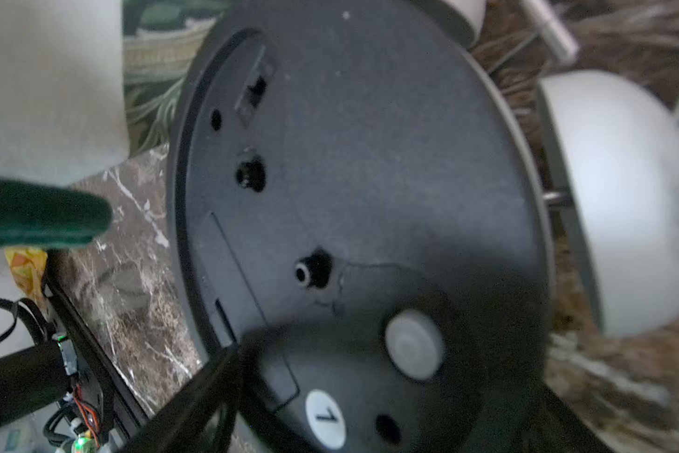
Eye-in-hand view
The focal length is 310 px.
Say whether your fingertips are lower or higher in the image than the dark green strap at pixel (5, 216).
Lower
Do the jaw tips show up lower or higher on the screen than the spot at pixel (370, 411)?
Higher
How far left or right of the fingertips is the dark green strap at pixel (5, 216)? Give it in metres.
Left by 0.083 metres
